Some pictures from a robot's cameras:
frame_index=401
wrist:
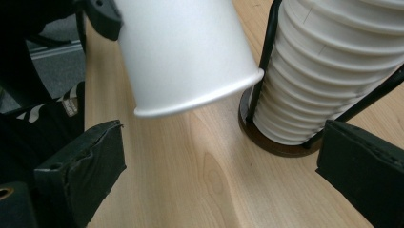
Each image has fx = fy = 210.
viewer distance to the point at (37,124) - 29.5 centimeters.
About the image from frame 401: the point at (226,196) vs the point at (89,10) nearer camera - The point at (89,10).
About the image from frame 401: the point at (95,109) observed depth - 26.1 centimeters.
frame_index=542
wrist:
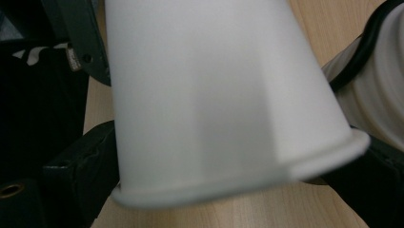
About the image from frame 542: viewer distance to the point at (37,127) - 22.1 centimeters.
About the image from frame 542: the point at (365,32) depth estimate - 10.4 centimeters.
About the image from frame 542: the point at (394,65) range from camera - 8.7 centimeters.
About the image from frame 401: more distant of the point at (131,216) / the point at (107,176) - The point at (131,216).
